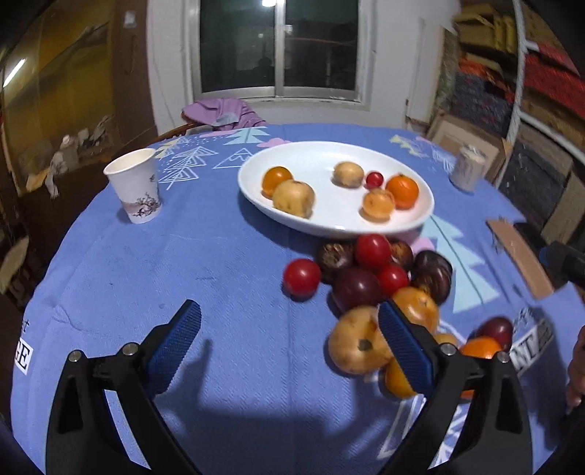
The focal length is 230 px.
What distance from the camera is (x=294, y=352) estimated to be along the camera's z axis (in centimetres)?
14.5

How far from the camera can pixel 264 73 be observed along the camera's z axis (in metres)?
1.14

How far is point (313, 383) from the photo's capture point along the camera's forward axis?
0.13 metres

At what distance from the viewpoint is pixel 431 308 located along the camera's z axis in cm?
13.3

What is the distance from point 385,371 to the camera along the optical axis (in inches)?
5.15

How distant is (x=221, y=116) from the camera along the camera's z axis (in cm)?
93.0

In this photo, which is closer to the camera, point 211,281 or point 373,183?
point 211,281

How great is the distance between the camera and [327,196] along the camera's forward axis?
0.926 ft

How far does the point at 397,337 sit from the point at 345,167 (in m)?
0.25

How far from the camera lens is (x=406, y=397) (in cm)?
10.3

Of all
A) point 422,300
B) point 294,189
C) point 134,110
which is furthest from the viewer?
point 134,110

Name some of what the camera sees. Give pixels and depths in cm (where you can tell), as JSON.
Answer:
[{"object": "blue tablecloth", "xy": [183, 263], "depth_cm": 20.3}, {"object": "lone tomato", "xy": [302, 277], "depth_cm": 16.8}, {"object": "white oval plate", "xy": [256, 190]}]

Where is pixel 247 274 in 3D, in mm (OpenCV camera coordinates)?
(-37, 30, 197)

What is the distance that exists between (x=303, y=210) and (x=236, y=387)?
0.551 ft

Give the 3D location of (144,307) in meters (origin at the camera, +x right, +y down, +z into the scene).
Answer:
(-0.126, 0.058, 0.161)

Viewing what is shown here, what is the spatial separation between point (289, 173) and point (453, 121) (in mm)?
1495

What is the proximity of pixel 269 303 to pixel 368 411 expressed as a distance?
4.44 inches

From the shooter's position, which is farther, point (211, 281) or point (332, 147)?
point (332, 147)
